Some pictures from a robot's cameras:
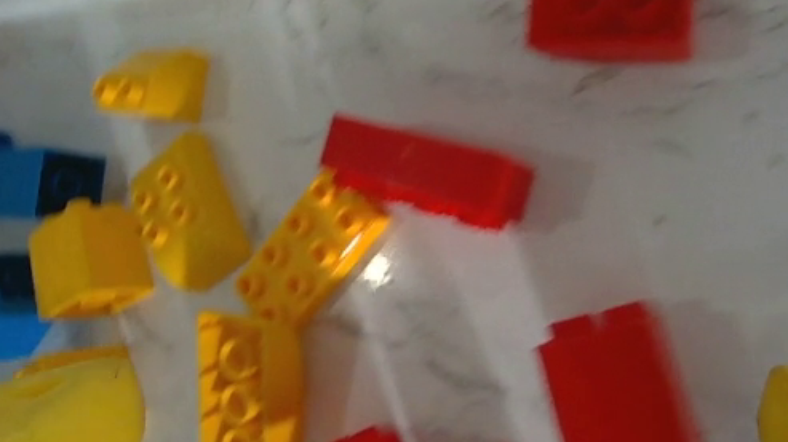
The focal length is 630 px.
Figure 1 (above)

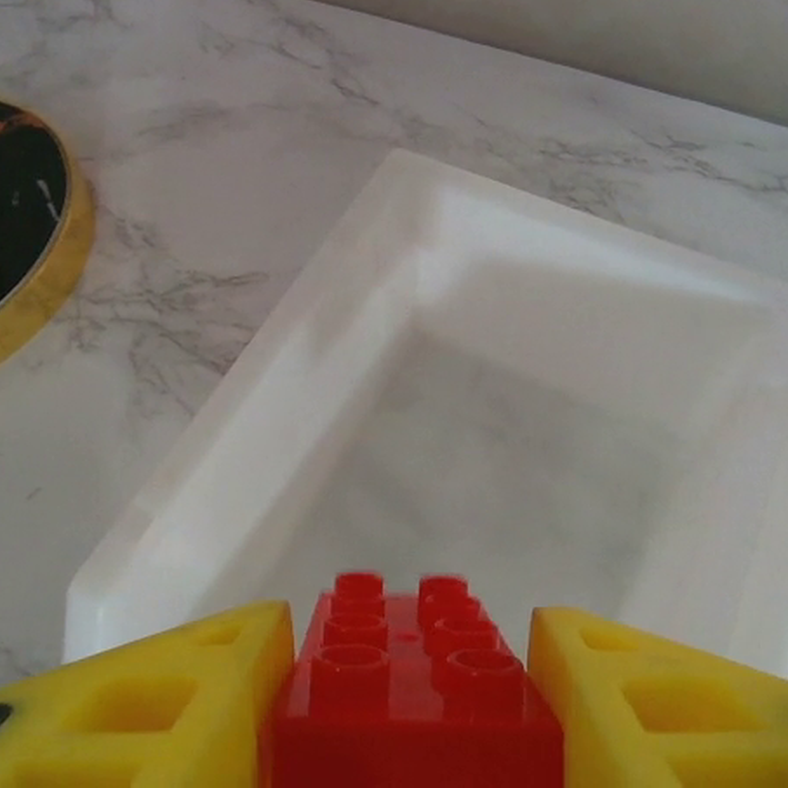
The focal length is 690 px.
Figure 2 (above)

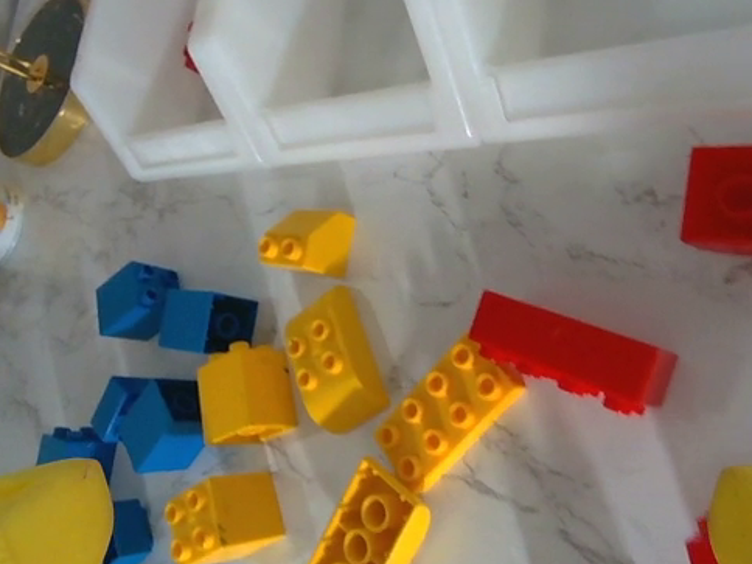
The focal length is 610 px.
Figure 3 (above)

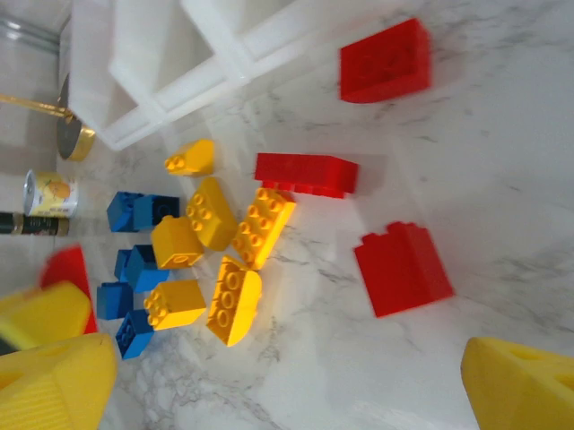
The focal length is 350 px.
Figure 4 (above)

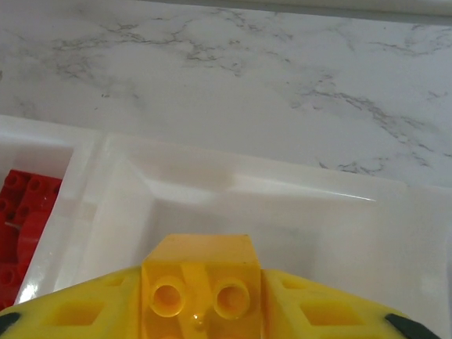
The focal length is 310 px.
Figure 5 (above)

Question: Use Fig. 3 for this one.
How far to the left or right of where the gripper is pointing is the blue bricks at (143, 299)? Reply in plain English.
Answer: 6 inches left to line up with the blue bricks at (143, 299).

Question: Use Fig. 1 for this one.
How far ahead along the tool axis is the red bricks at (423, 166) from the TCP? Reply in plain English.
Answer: 4 inches more.

